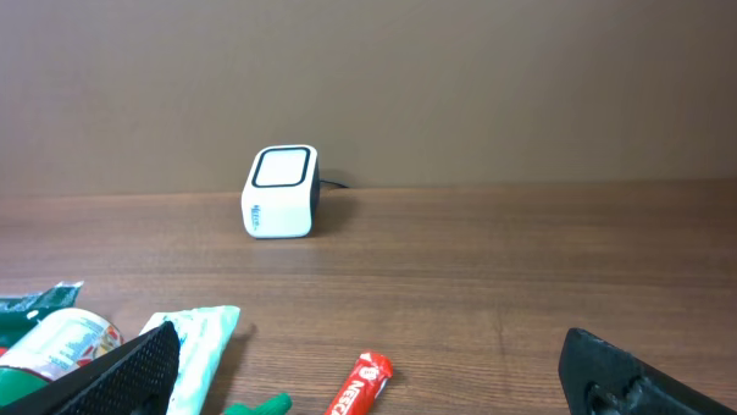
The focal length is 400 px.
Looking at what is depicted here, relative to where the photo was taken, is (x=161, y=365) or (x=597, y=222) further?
(x=597, y=222)

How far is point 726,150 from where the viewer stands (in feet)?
1.82

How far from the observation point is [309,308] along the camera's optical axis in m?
0.39

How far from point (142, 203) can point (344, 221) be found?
0.36 m

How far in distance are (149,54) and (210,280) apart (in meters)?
0.37

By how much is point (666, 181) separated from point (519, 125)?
0.781 ft

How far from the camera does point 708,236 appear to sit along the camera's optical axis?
448 millimetres

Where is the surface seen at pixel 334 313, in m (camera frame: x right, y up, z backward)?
(-0.032, -0.101, -0.382)

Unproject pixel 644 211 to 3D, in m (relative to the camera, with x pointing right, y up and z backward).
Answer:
(0.357, -0.006, -0.506)

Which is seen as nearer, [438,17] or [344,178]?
[438,17]

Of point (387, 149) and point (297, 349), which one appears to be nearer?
point (297, 349)

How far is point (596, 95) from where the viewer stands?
21.33 inches

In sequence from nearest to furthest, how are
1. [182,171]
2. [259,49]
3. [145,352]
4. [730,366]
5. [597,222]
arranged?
[145,352], [730,366], [597,222], [259,49], [182,171]

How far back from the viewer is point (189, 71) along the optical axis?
1.932 ft

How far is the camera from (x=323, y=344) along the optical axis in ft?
1.13

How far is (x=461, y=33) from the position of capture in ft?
1.72

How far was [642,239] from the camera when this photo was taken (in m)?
0.45

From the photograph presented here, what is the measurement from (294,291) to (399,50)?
352 millimetres

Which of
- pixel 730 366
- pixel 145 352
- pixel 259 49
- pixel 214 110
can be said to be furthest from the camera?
pixel 214 110

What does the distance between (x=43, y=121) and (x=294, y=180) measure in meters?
0.48

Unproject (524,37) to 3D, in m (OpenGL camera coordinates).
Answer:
(0.207, 0.226, -0.519)

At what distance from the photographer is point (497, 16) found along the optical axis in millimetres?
511

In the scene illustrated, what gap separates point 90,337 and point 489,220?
0.43 m
